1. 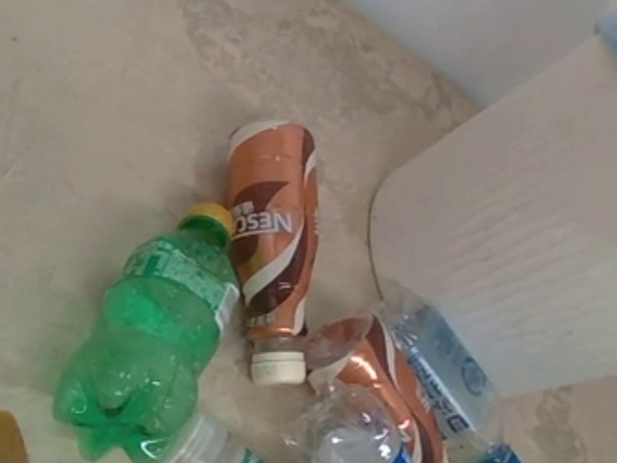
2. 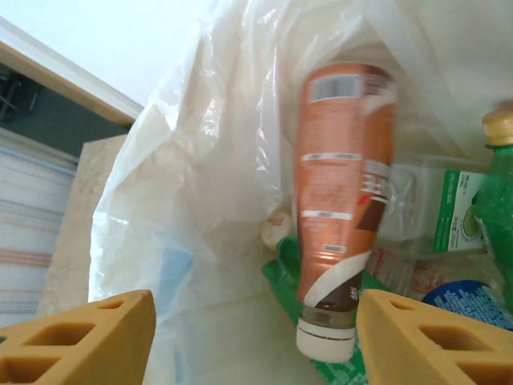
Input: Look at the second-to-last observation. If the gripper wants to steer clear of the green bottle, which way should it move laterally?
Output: Right.
